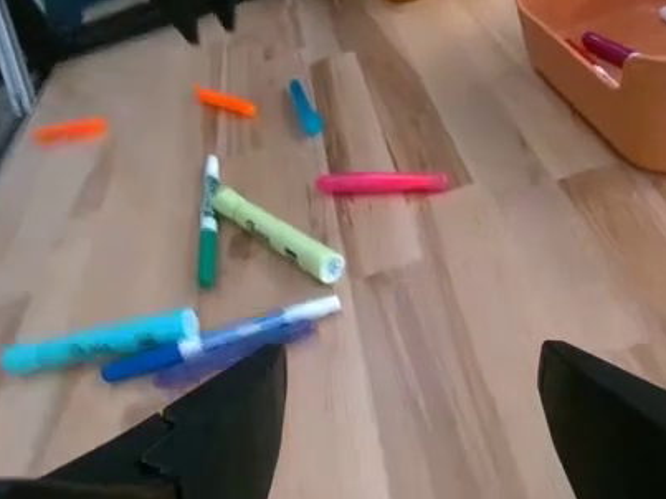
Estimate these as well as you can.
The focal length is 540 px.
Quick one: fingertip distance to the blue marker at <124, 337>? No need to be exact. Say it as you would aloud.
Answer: Two hundred forty-three millimetres.
